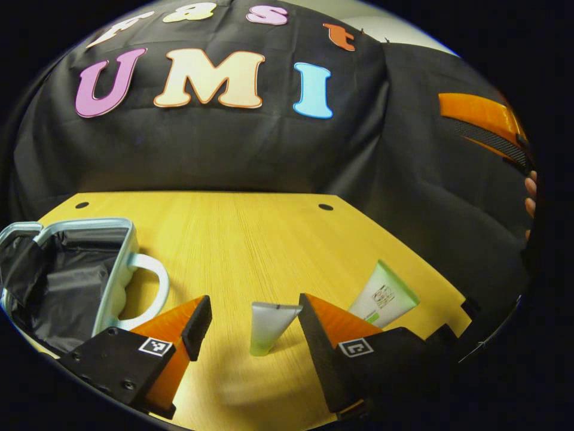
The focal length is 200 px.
Work out how far the surface at x=130, y=202 is from the camera's viewpoint. Answer: about 0.451 meters
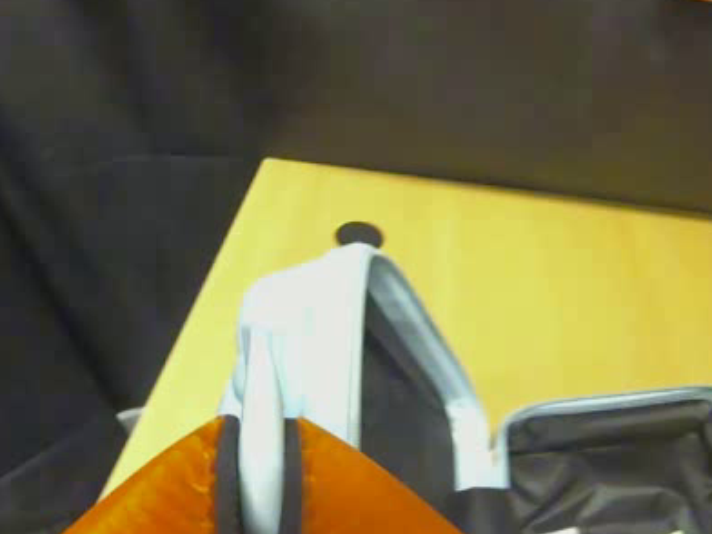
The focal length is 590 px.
Work out how far the surface at x=197, y=97 is from the camera's viewpoint. Answer: about 0.652 meters
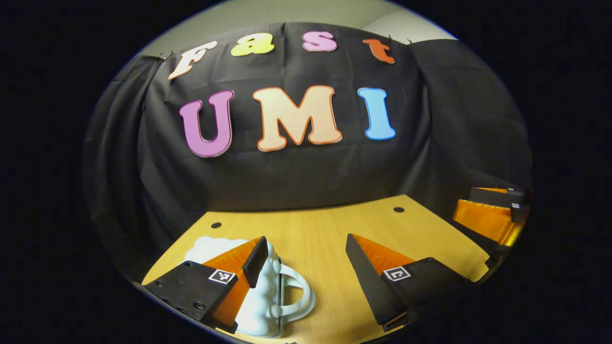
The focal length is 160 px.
Work out how far the surface at x=325, y=219 is from the camera's viewpoint. Answer: about 0.667 meters
